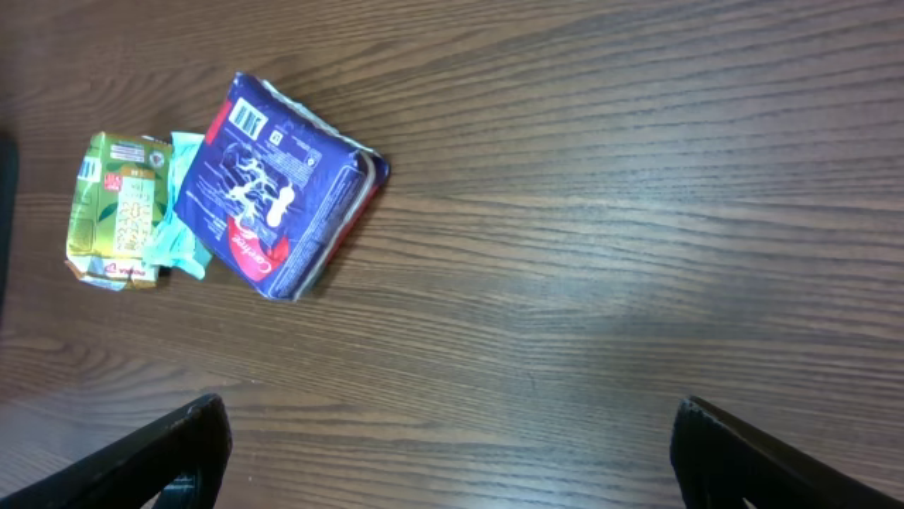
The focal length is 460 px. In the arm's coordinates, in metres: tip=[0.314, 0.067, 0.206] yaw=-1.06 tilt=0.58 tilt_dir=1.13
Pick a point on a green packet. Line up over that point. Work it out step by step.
Green packet: at (120, 183)
Where the gripper would land: (567, 316)
Error right in the image ≈ -0.373 m
Error up in the image ≈ 0.103 m
Image right, in the arm's axes = (cos(yaw), sin(yaw)) = (cos(-1.06), sin(-1.06)) = (0.489, -0.872)
Image up, in the arm's axes = (-sin(yaw), cos(yaw)) = (0.872, 0.489)
Move = error right · image right + error up · image up = -0.373 · (0.489, -0.872) + 0.103 · (0.872, 0.489) = (-0.093, 0.376) m
New position = tip + move = (0.314, 0.067) + (-0.093, 0.376) = (0.221, 0.443) m
Distance to move = √((-0.093)² + 0.376²) = 0.387 m
Lined up to begin with (within 0.02 m)? 0.387 ≥ 0.02, so no
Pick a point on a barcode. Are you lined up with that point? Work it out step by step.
Barcode: at (246, 118)
Where the gripper would land: (567, 316)
Error right in the image ≈ -0.216 m
Error up in the image ≈ 0.137 m
Image right, in the arm's axes = (cos(yaw), sin(yaw)) = (cos(-1.06), sin(-1.06)) = (0.489, -0.872)
Image up, in the arm's axes = (-sin(yaw), cos(yaw)) = (0.872, 0.489)
Move = error right · image right + error up · image up = -0.216 · (0.489, -0.872) + 0.137 · (0.872, 0.489) = (0.014, 0.255) m
New position = tip + move = (0.314, 0.067) + (0.014, 0.255) = (0.328, 0.322) m
Distance to move = √(0.014² + 0.255²) = 0.255 m
Lined up (within 0.02 m)? 0.255 ≥ 0.02, so no
